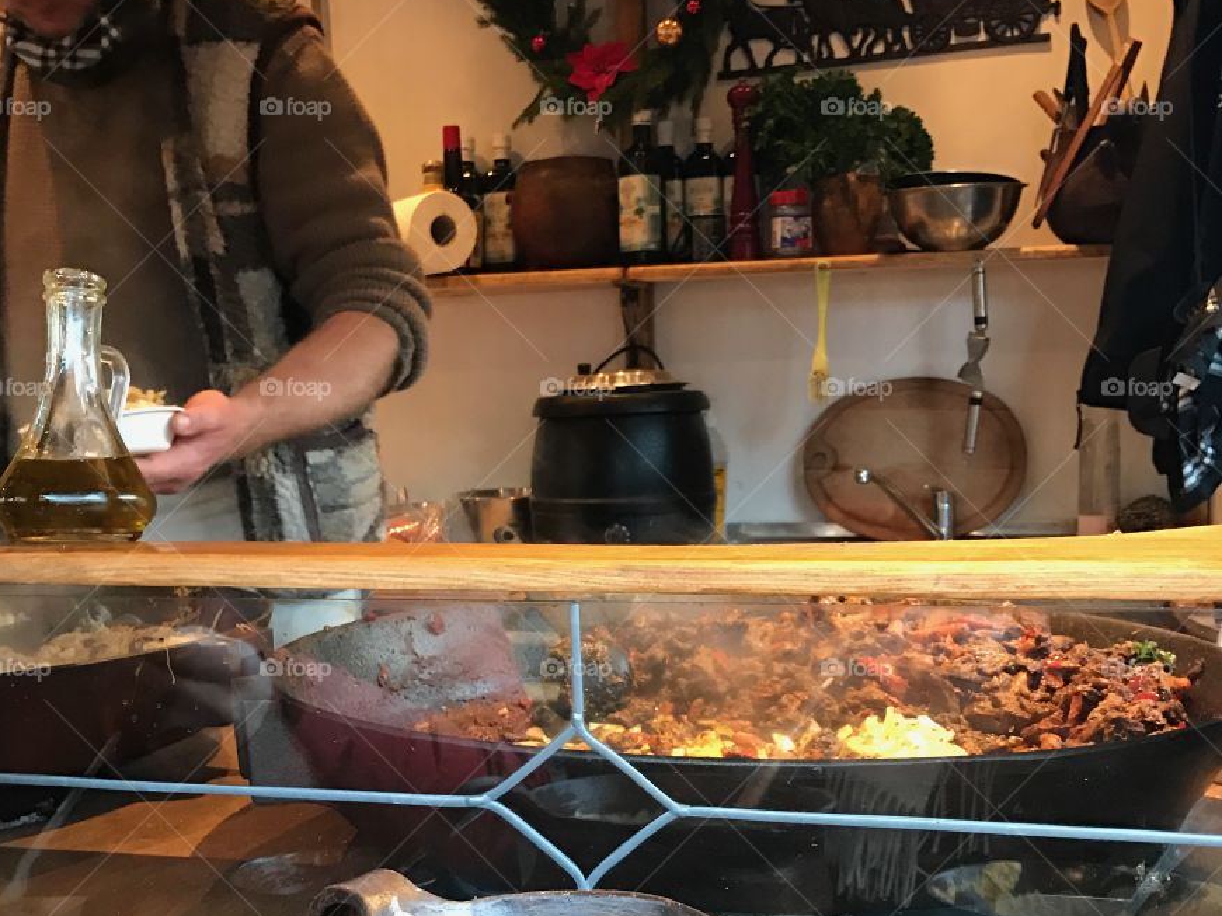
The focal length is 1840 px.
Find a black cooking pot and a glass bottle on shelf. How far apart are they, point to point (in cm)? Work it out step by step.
Black cooking pot: pixel (623, 459), depth ≈ 252.6 cm
Glass bottle on shelf: pixel (75, 434), depth ≈ 129.3 cm
Offset in the image plane ≈ 44.0 cm
Depth offset = 252.6 - 129.3 = 123.3 cm
Distance = √(offset in the image plane² + depth offset²) = √(44.0² + 123.3²) = 130.9 cm
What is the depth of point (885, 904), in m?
1.345
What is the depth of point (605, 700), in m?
1.421
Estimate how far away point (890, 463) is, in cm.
293.4
